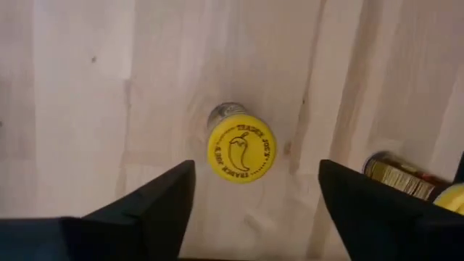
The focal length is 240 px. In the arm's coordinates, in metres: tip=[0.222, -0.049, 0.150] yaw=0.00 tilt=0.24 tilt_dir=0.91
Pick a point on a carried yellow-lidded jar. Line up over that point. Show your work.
Carried yellow-lidded jar: pixel (242, 140)
Where the gripper would land: (239, 150)
Offset right in the picture ≈ 0.002 m
Offset up in the picture ≈ 0.006 m
Picture right, in the arm's axes = (cos(yaw), sin(yaw)) = (cos(0.00), sin(0.00)) = (1.000, 0.000)
Picture up, in the arm's axes = (-sin(yaw), cos(yaw)) = (0.000, 1.000)
Move = offset right · picture right + offset up · picture up = 0.002 · (1.000, 0.000) + 0.006 · (0.000, 1.000) = (0.002, 0.006) m
New position = tip + move = (0.222, -0.049) + (0.002, 0.006) = (0.224, -0.043) m
Length of the move = √(0.002² + 0.006²) = 0.006 m
Lined up before moving (within 0.02 m)? 0.006 < 0.02, so yes
